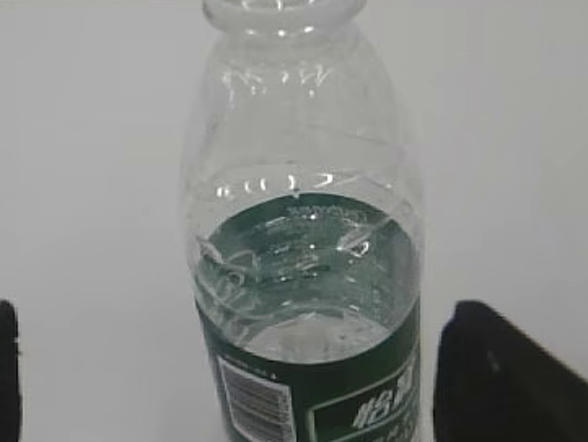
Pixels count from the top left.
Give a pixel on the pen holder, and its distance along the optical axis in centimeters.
Not found.
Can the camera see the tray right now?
No.
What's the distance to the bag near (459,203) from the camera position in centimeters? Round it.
No bag in view.
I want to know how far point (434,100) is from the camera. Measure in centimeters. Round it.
41 centimetres.
